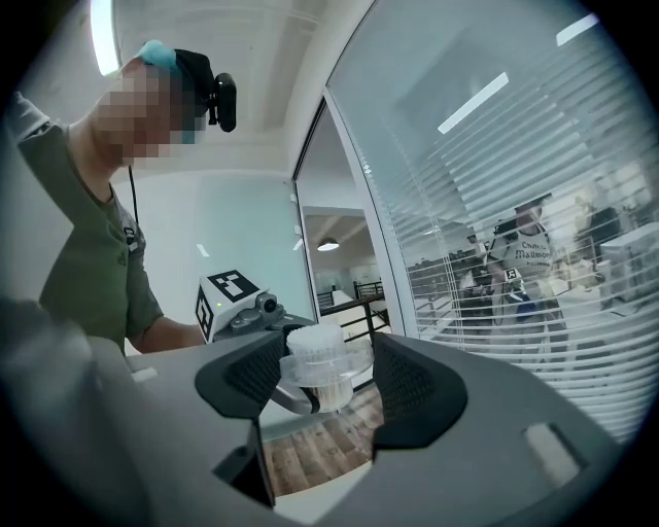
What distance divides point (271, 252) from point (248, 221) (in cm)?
33.5

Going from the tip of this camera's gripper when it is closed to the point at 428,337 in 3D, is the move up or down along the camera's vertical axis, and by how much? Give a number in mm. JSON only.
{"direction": "down", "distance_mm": 178}

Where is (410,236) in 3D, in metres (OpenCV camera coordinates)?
(0.236, -0.066, 0.424)

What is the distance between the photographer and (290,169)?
4.747 ft

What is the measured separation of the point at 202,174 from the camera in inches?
43.58

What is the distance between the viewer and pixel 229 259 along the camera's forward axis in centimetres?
109.2

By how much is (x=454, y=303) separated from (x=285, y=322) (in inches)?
15.34

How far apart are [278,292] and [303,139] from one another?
126.4 cm

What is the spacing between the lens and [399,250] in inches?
18.23

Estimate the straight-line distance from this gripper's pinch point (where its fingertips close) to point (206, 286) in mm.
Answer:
143

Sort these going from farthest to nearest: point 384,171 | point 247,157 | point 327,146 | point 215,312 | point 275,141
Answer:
point 275,141, point 247,157, point 327,146, point 384,171, point 215,312

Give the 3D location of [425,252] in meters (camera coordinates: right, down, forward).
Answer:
(0.262, -0.016, 0.385)

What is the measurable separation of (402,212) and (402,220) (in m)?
0.025

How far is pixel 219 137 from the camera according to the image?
1252mm

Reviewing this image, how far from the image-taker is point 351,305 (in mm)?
1724

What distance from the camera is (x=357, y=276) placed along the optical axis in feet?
12.508

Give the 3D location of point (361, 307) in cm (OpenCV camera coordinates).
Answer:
(42.0, 63.5, 195.8)

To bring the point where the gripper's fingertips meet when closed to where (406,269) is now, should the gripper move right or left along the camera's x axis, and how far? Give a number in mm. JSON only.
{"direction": "right", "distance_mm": 241}

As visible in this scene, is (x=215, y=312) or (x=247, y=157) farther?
(x=247, y=157)

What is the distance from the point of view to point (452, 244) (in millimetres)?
317

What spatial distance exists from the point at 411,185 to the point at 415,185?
14mm

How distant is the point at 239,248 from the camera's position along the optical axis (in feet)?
3.758

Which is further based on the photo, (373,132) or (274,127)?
(274,127)

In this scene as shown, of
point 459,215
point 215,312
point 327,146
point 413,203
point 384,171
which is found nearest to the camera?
point 215,312

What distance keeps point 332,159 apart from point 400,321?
1.468 metres

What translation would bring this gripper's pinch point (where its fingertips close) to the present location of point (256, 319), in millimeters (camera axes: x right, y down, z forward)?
(-79, 19, 62)

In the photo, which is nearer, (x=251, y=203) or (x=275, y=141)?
(x=251, y=203)
